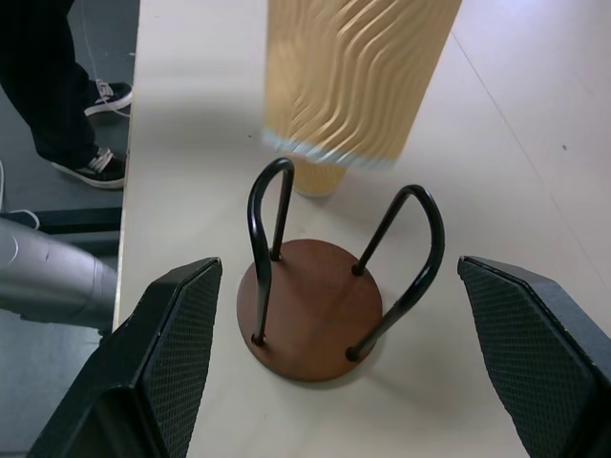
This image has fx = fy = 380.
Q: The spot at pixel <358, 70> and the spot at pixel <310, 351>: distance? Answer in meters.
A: Straight line: 0.183 m.
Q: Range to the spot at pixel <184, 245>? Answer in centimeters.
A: About 29.0 cm from the camera.
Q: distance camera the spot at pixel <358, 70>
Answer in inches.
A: 5.3 in, roughly.
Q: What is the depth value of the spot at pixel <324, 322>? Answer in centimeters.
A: The depth is 26.5 cm.
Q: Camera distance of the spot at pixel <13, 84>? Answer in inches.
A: About 36.2 in.
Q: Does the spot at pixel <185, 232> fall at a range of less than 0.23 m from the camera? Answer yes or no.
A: No
